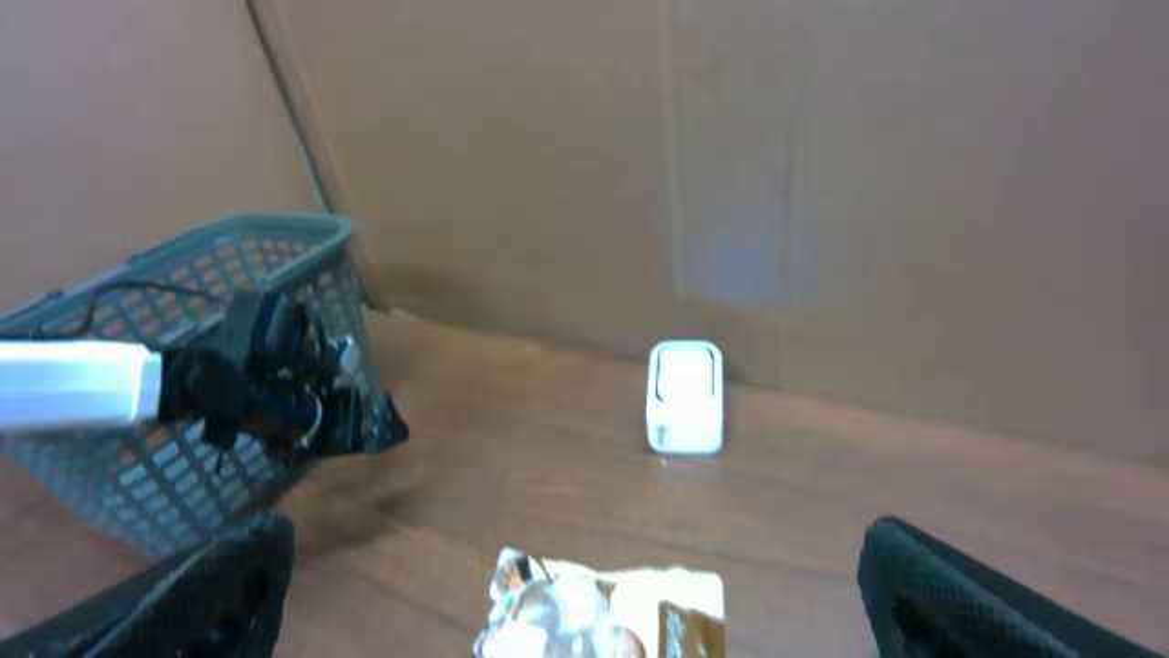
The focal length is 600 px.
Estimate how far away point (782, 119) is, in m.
0.62
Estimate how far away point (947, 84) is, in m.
0.53
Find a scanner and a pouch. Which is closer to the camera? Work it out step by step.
Scanner: at (685, 397), depth: about 72.2 cm
Pouch: at (603, 613), depth: about 55.2 cm
Compare the depths: 55.2 < 72.2
Answer: pouch
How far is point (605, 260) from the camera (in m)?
0.85
